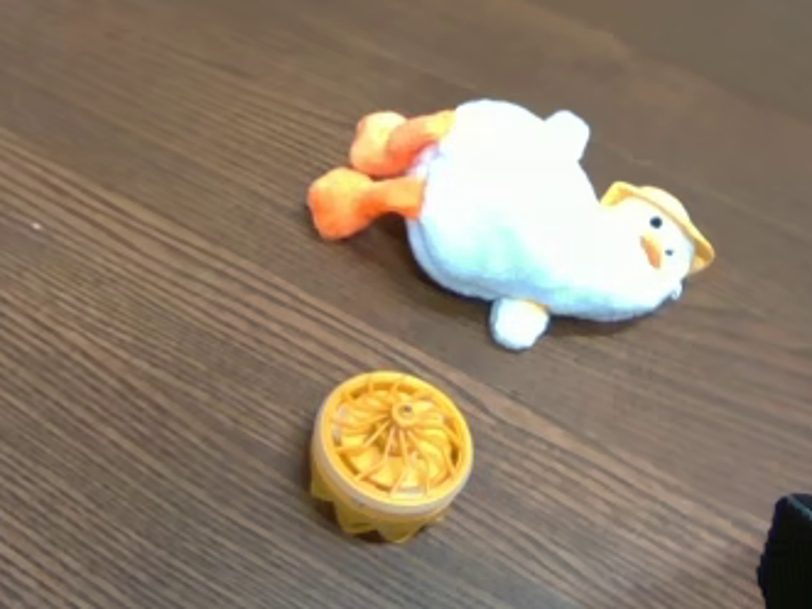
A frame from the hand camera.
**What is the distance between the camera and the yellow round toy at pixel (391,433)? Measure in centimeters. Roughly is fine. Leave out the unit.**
25

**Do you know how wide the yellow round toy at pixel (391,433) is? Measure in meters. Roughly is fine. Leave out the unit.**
0.05

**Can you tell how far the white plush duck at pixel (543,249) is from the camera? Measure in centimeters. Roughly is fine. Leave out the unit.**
31

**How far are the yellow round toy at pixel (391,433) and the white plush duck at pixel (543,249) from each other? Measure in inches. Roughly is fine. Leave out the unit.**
4

